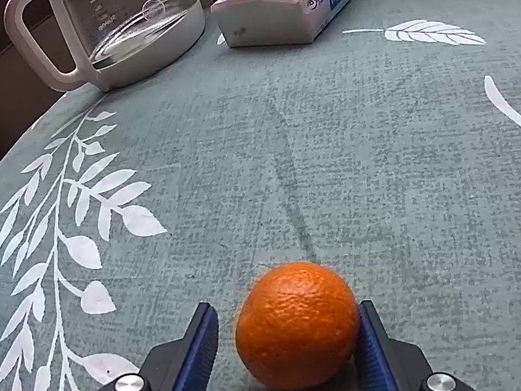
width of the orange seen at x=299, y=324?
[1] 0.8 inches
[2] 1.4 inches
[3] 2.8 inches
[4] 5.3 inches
[2]
